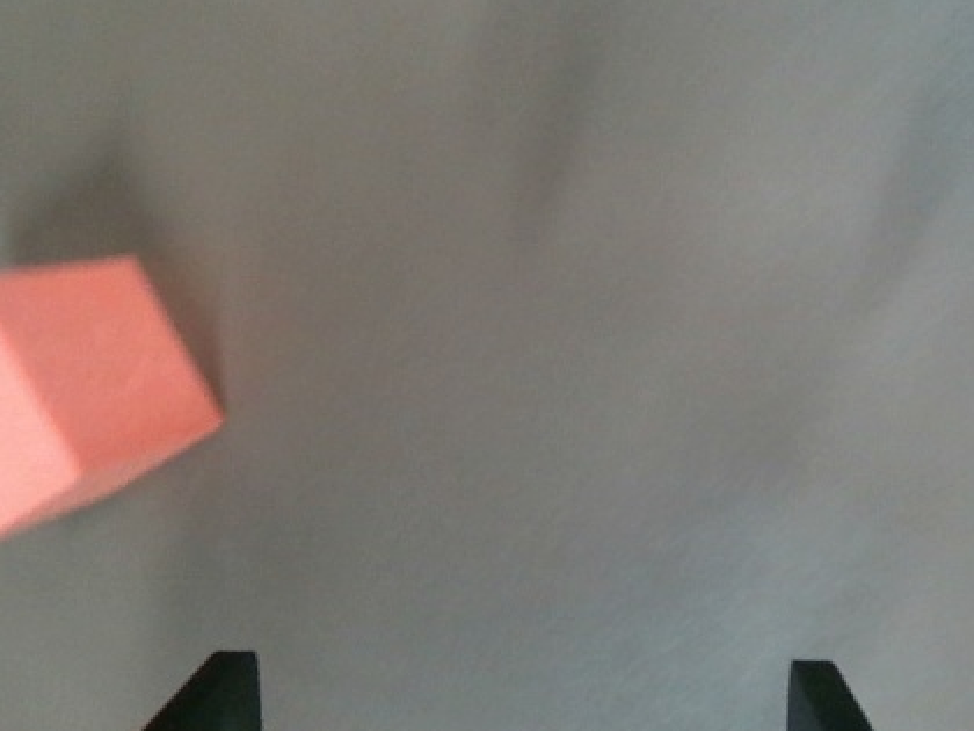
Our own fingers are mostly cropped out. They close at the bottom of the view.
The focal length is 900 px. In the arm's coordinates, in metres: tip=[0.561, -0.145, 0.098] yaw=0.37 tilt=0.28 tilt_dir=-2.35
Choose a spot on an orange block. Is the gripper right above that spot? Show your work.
Orange block: at (35, 400)
Going straight down, the gripper lands at: (638, 509)
Offset right in the image ≈ -0.155 m
Offset up in the image ≈ 0.041 m
Image right, in the arm's axes = (cos(yaw), sin(yaw)) = (cos(0.37), sin(0.37)) = (0.932, 0.362)
Image up, in the arm's axes = (-sin(yaw), cos(yaw)) = (-0.362, 0.932)
Move = offset right × image right + offset up × image up = -0.155 × (0.932, 0.362) + 0.041 × (-0.362, 0.932) = (-0.159, -0.018) m
New position = tip + move = (0.561, -0.145) + (-0.159, -0.018) = (0.402, -0.163) m
Length of the move = √((-0.159)² + (-0.018)²) = 0.160 m
Lined up (within 0.02 m)? 0.160 ≥ 0.02, so no
